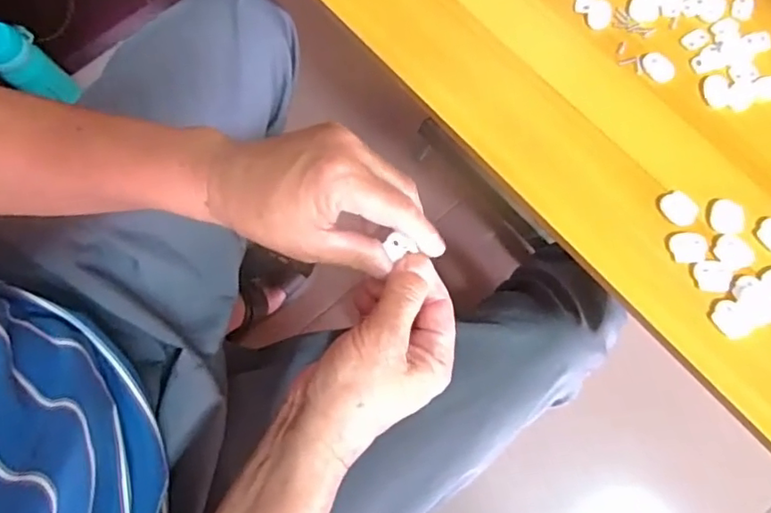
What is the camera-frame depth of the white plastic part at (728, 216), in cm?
37.6
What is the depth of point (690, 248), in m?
0.369
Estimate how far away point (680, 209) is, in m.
0.376
